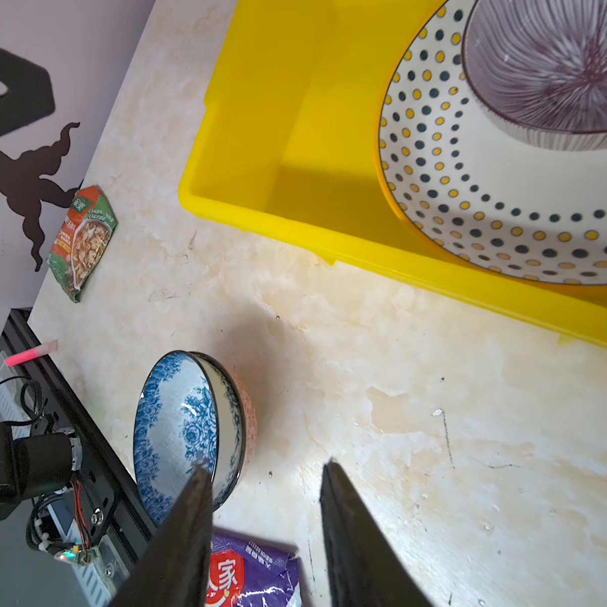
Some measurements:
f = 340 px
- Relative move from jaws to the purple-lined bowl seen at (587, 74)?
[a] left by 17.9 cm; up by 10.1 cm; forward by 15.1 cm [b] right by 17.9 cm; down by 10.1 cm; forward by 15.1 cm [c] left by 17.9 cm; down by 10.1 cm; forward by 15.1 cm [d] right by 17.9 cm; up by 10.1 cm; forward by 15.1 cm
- d
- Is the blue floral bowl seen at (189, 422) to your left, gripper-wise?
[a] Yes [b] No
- a
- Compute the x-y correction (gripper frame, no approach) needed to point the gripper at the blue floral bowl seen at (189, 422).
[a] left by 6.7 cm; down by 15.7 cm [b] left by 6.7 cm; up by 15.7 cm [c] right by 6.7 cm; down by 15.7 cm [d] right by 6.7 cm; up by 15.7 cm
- a
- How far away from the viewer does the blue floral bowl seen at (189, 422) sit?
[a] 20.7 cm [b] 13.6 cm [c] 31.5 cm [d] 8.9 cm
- c
